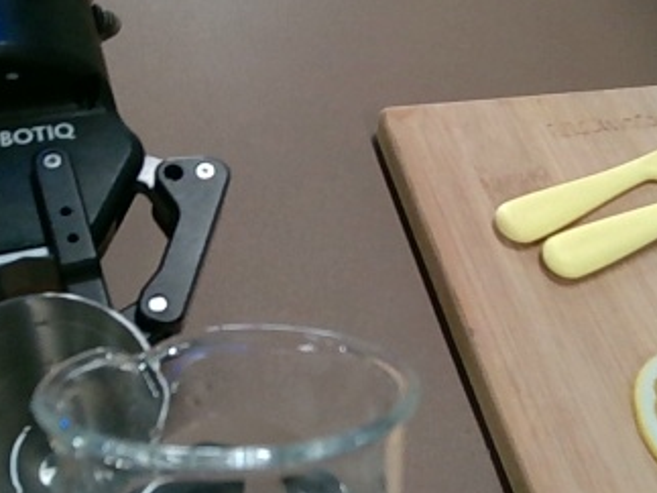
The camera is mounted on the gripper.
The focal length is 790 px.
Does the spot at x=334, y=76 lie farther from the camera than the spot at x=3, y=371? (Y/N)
Y
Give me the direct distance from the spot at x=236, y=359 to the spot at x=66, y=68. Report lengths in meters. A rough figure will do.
0.12 m
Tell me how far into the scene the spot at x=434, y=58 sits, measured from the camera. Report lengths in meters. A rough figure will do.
0.44 m
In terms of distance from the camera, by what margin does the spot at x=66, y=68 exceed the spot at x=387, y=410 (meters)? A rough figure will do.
0.06 m
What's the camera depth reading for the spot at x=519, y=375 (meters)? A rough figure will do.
0.32 m
